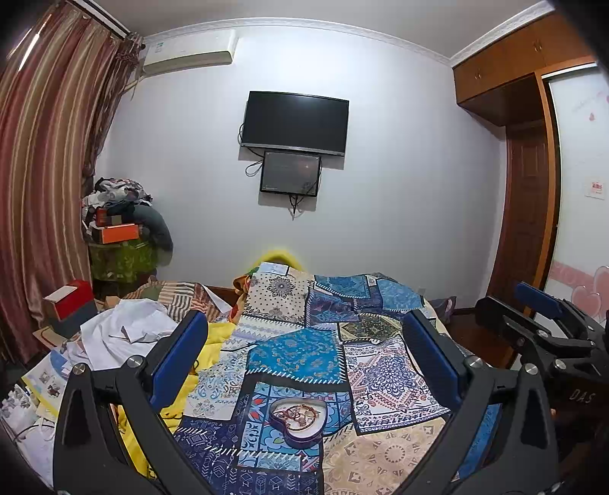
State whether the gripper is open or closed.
The gripper is open.
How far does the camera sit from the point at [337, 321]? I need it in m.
0.74
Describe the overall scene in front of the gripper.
The view shows a cluttered room with a colorful patchwork cover spread out in the middle and piles of clothes and boxes on the left. Two dark screens, one above the other, hang on a white wall, with an air conditioner near the ceiling. Striped curtains hang on the left, and brown wooden cabinets and a door are on the right.
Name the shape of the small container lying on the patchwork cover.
Heart-shaped
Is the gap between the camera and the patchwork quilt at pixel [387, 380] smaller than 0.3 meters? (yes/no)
No
